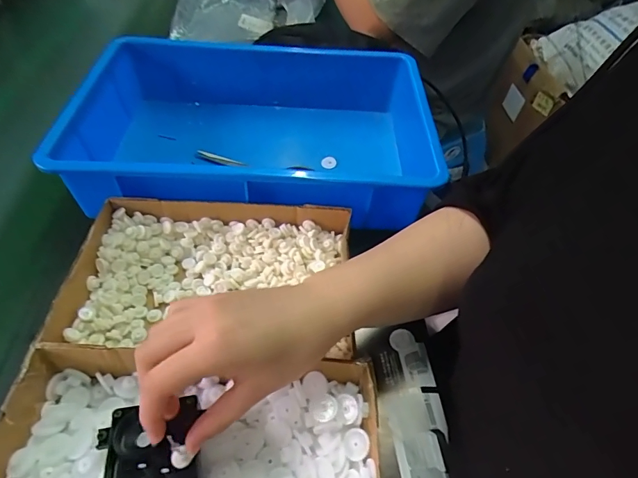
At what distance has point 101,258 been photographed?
1.283ft

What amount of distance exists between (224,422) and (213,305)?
75mm

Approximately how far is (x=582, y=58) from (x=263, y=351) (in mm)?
1346

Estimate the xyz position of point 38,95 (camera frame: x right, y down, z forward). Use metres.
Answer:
(-0.793, -0.406, 1.164)

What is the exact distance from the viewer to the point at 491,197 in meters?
0.334

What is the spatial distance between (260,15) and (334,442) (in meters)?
0.726

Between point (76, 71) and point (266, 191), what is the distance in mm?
1076

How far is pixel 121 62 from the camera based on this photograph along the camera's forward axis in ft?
1.741

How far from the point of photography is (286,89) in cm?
58.4

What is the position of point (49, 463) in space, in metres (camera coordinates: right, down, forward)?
(-0.190, 0.158, 0.290)

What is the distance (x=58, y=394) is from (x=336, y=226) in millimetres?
291

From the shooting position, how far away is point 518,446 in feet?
0.929

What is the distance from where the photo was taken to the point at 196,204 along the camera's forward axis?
42.4cm

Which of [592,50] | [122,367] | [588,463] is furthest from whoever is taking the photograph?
[592,50]

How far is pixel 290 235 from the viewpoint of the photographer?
44.1 cm

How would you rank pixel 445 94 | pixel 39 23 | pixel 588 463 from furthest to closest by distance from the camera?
pixel 39 23 > pixel 445 94 > pixel 588 463

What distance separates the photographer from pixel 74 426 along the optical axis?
0.309 m

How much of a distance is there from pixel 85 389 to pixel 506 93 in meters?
1.457

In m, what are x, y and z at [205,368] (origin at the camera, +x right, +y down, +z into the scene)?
(-0.066, 0.076, 0.240)

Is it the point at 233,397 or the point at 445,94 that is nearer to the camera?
the point at 233,397

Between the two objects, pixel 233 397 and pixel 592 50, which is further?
pixel 592 50

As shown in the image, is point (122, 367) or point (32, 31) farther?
point (32, 31)

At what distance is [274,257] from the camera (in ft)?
1.404
